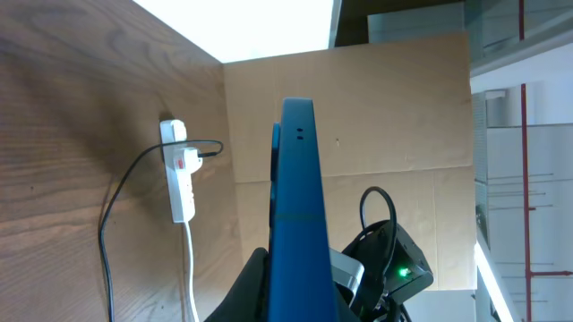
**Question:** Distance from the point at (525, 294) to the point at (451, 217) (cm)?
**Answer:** 290.4 centimetres.

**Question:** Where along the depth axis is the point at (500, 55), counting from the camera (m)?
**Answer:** 2.094 metres.

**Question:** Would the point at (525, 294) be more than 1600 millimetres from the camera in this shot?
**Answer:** Yes.

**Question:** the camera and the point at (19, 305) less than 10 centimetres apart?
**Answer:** No.

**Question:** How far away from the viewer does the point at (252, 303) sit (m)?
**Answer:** 0.062 metres.

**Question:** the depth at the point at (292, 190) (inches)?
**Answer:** 3.2 inches.

